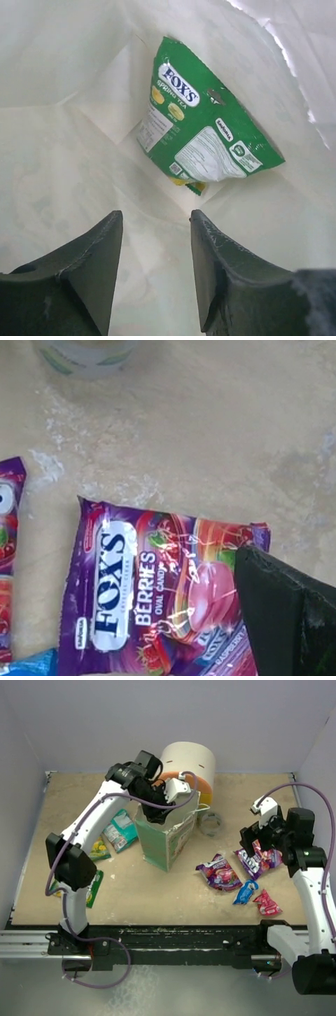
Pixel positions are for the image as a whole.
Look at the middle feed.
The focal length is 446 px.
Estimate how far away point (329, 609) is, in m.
0.090
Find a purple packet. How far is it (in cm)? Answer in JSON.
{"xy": [161, 592], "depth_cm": 32.0}
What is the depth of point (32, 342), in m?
0.368
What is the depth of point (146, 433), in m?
0.375
